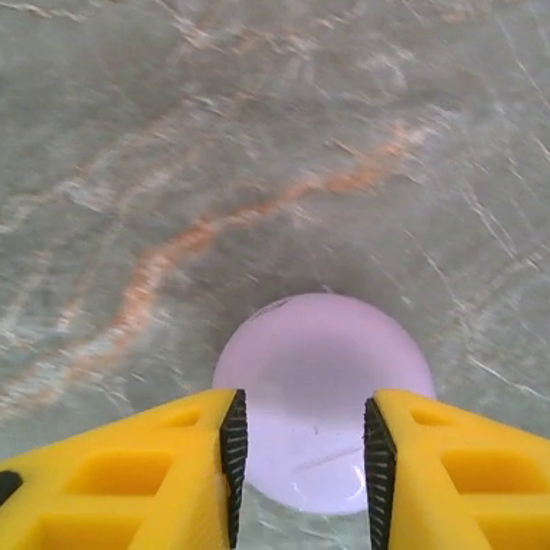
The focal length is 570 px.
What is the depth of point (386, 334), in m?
0.121
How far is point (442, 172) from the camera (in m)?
0.148
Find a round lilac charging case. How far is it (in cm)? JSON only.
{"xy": [324, 399], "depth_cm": 11.4}
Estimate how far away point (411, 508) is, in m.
0.061
